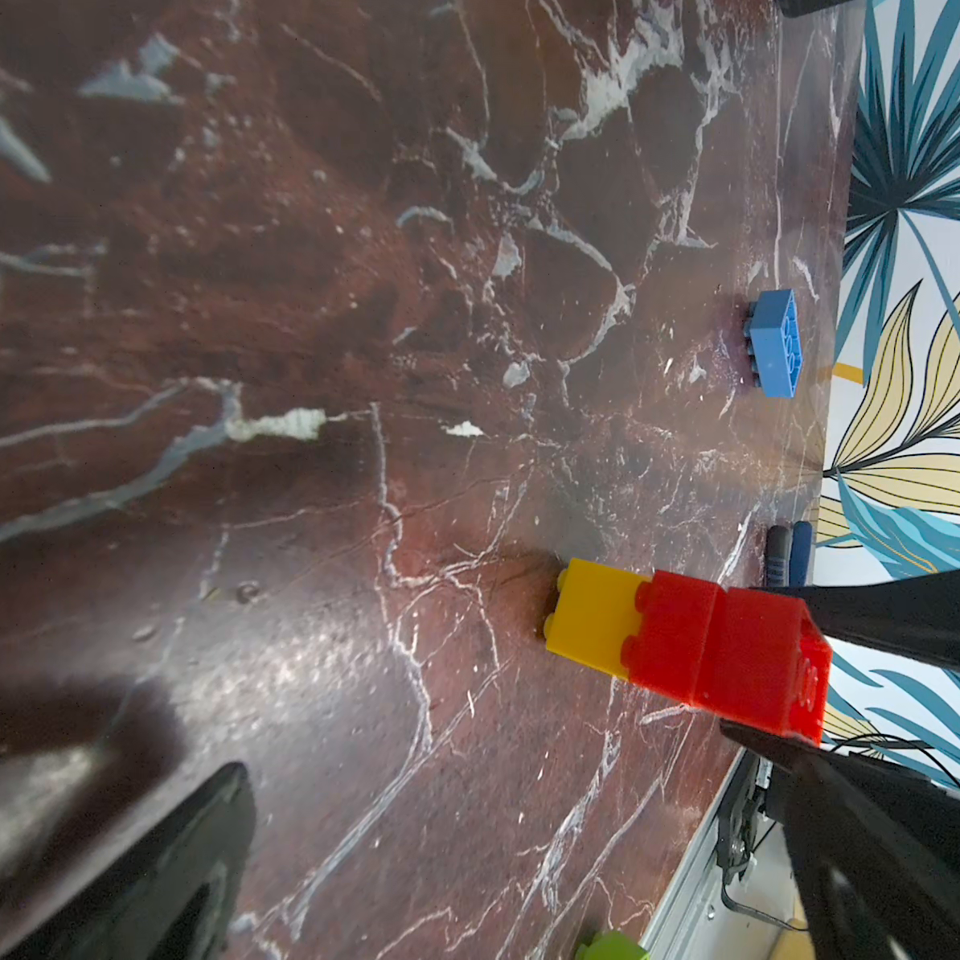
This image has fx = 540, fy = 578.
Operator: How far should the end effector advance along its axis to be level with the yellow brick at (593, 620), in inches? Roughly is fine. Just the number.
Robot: 3
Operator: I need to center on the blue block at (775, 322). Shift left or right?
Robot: right
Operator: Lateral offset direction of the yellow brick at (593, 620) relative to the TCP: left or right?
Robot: right
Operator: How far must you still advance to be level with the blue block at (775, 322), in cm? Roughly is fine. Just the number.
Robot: 28
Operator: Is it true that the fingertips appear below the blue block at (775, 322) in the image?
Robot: yes
